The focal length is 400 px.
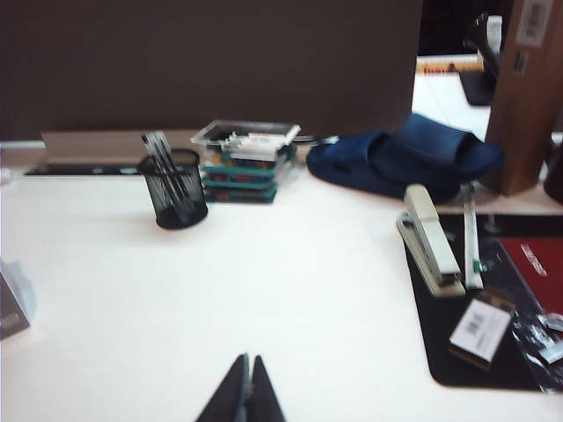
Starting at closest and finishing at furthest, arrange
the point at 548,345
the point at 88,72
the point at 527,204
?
the point at 548,345, the point at 527,204, the point at 88,72

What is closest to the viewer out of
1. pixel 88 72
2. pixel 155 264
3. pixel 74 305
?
pixel 74 305

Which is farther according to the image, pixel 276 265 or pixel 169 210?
pixel 169 210

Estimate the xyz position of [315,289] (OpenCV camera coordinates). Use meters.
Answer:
(0.035, 0.098, 0.487)

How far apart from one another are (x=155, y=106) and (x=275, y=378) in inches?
25.39

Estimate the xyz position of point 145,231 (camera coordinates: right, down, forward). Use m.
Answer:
(-0.219, 0.034, 0.623)

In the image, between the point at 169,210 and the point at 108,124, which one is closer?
the point at 169,210

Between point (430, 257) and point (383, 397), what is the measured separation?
7.04 inches

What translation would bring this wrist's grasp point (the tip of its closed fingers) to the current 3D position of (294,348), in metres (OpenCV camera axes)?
(0.017, 0.107, 0.321)

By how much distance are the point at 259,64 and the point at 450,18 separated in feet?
6.333

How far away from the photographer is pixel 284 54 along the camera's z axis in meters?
0.745

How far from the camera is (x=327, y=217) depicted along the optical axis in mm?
618

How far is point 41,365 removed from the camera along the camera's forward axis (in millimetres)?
424

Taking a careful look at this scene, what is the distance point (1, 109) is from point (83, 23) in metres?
0.311

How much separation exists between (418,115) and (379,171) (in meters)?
0.104

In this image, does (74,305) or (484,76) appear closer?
(74,305)

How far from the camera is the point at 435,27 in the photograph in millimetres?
2273

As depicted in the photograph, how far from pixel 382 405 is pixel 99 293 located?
0.364 meters

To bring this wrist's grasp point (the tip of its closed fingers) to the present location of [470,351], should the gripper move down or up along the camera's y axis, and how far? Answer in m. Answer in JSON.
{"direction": "down", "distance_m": 0.096}

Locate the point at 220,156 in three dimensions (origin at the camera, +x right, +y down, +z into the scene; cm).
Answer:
(-11.8, -9.4, 71.1)

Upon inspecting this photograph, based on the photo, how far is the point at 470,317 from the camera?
41.1 centimetres

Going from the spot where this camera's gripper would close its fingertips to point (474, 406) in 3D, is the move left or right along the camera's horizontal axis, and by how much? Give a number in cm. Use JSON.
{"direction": "right", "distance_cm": 17.4}

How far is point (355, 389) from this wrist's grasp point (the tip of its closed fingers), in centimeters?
31.6

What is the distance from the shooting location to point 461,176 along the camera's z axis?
578 millimetres

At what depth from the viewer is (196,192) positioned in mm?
617

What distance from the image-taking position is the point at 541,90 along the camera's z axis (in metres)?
0.541

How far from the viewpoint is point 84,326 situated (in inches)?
18.32
